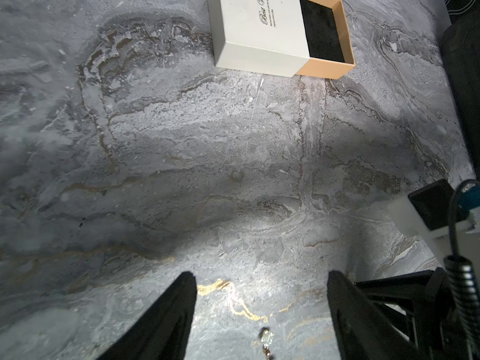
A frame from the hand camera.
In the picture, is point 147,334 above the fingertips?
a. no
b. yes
a
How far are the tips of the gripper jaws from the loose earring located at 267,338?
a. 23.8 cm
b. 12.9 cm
b
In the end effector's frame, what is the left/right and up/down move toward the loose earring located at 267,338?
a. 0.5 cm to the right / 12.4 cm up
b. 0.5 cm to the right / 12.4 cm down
b
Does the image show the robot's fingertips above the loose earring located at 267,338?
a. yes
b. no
a
